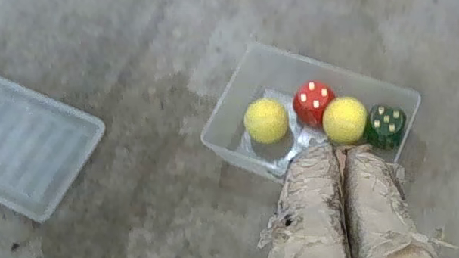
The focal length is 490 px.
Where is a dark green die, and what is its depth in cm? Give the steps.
Pixel: (385, 119)
Edges: (379, 148), (390, 106)
Apparent size = sqrt((390 - 379)^2 + (148 - 106)^2) = 43 px
Real size ≈ 6.0 cm
Distance = focal length * real size / apparent size = 490 * 6.0 / 43 = 68.4 cm
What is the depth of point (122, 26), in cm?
85.2
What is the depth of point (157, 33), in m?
0.84
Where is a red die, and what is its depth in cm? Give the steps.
Pixel: (314, 95)
Edges: (302, 121), (321, 82)
Apparent size = sqrt((321 - 302)^2 + (121 - 82)^2) = 43 px
Real size ≈ 6.2 cm
Distance = focal length * real size / apparent size = 490 * 6.2 / 43 = 70.7 cm
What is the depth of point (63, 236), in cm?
72.8
